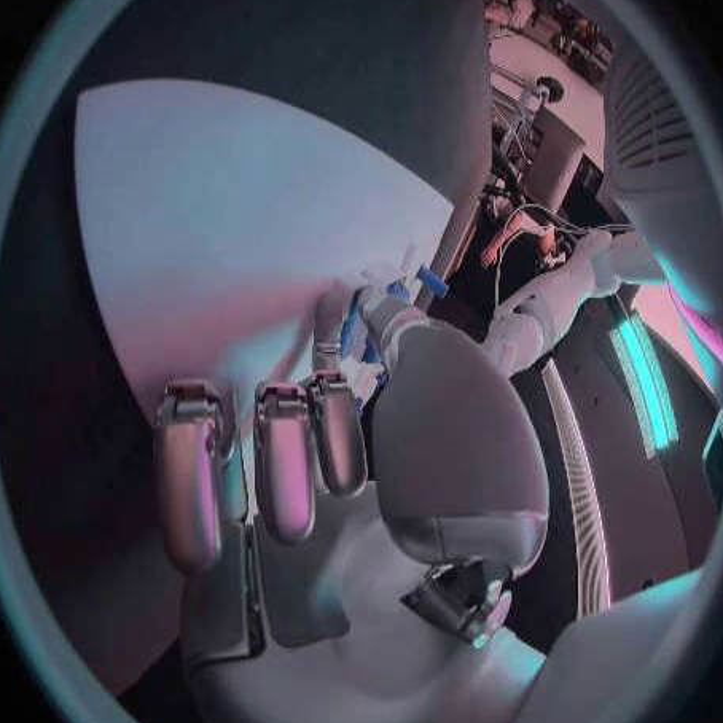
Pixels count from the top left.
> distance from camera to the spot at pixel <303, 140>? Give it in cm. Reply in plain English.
Roughly 6.0 cm.
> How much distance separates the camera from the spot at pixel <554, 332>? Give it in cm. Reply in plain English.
It's 31.3 cm away.
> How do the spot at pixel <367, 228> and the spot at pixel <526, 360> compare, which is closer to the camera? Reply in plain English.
The spot at pixel <367, 228> is nearer.
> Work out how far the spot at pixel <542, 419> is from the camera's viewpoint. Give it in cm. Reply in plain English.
The camera is 160.3 cm from the spot at pixel <542, 419>.
